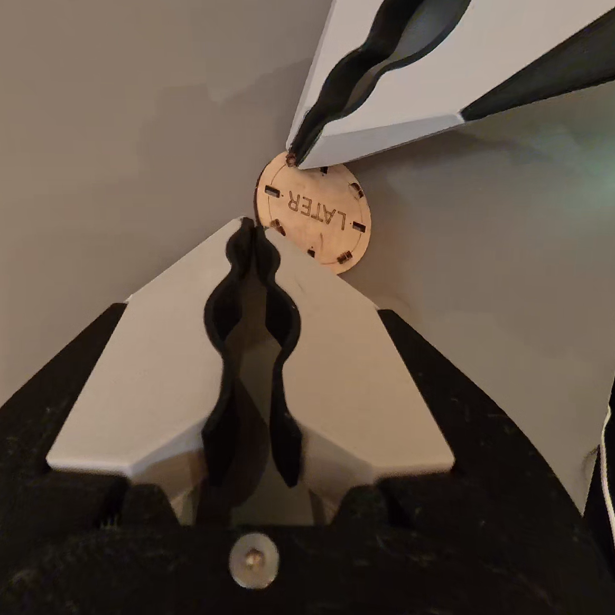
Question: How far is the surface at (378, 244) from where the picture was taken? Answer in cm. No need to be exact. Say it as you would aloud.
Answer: Eighteen centimetres.

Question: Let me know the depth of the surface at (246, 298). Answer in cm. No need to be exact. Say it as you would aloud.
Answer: Fifteen centimetres.

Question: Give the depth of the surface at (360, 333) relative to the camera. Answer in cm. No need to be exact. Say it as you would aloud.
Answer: Nine centimetres.

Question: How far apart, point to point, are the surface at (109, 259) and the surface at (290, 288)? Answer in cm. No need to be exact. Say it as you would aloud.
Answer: Six centimetres.

